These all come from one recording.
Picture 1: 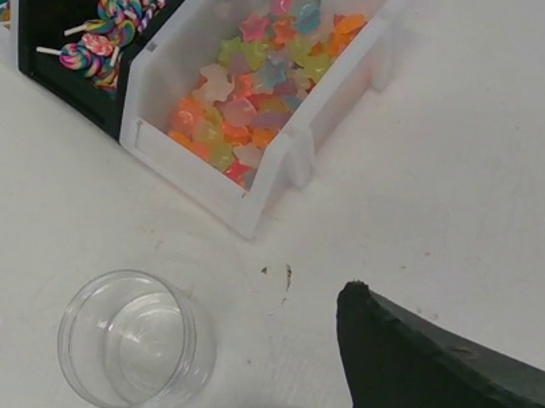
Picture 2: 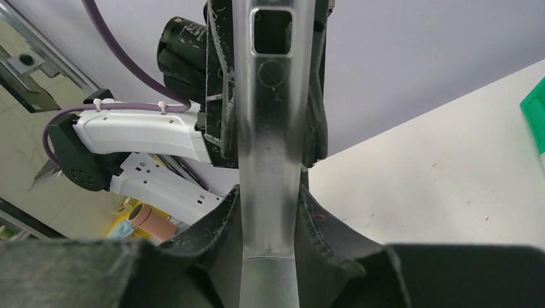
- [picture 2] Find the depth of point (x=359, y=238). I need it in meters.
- 0.077 m
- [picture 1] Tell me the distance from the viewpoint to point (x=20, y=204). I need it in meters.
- 0.434 m
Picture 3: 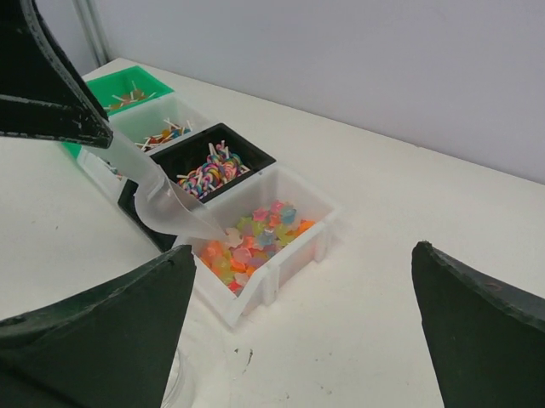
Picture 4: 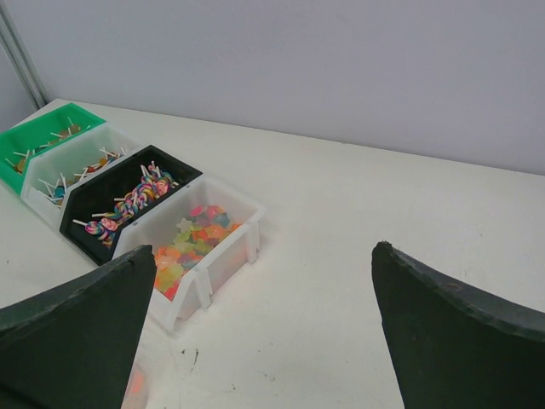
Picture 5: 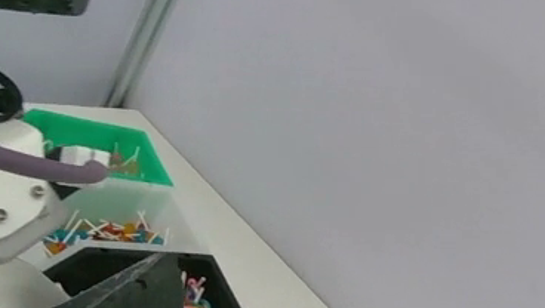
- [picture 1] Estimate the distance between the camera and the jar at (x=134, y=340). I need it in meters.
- 0.382 m
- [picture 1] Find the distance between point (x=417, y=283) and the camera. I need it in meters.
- 0.373 m
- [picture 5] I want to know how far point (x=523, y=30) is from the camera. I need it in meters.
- 0.698 m
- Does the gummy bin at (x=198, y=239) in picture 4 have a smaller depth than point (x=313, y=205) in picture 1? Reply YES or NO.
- NO
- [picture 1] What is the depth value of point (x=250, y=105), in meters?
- 0.405 m
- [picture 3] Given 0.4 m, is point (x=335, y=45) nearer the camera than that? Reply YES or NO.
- NO
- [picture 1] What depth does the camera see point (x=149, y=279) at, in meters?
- 0.396 m
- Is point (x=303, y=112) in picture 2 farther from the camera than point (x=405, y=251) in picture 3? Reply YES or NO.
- NO
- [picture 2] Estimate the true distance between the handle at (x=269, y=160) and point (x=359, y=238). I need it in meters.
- 0.044 m
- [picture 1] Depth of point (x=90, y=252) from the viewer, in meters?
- 0.411 m
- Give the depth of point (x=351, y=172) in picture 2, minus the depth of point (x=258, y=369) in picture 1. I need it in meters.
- 0.243 m
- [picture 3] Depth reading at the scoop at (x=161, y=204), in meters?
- 0.322 m
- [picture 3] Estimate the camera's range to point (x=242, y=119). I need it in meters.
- 0.709 m
